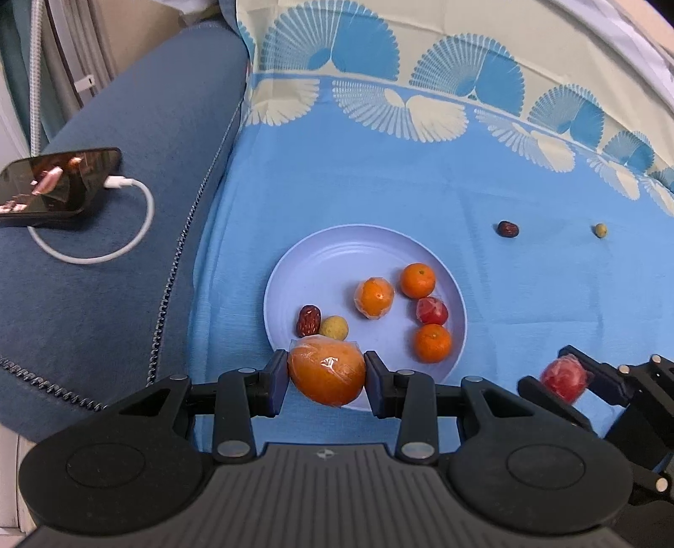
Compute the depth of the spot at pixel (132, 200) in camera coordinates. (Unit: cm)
20.7
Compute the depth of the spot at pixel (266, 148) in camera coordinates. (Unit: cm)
44.7
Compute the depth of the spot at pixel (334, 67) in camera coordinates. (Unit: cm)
49.7
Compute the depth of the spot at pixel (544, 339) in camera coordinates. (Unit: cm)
30.8
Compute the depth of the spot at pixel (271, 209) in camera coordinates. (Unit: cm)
38.1
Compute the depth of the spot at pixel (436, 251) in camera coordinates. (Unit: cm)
36.9
